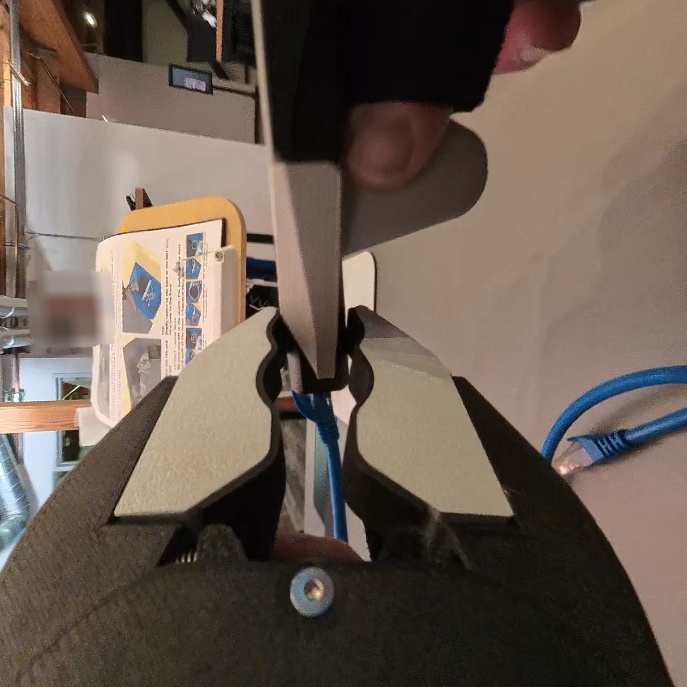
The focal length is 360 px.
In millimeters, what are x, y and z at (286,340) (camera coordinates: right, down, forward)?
(-20, -1, 119)

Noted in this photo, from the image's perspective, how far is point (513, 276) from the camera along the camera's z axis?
23.8cm

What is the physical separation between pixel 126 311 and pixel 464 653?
21.62 inches

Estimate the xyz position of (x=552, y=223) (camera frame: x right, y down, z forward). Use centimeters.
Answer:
(11.6, -6.8, 21.3)

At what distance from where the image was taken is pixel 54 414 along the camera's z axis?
2324 millimetres

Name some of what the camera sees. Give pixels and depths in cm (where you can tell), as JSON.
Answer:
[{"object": "blue cable", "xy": [329, 436]}, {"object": "switch", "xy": [320, 383], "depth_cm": 12.2}]

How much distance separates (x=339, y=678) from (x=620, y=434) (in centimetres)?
17.9

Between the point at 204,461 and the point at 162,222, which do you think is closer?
the point at 204,461

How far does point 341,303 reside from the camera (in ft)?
0.386

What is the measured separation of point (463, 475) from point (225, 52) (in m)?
2.975

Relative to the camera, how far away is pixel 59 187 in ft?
12.459

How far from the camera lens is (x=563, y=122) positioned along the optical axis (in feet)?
0.677

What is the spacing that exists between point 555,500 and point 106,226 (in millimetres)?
5038

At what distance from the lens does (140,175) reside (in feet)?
13.385

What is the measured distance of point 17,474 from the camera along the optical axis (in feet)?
9.826

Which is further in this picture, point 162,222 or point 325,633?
point 162,222

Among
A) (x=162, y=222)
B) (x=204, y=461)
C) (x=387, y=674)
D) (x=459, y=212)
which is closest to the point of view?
(x=387, y=674)

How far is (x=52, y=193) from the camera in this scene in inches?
148.61
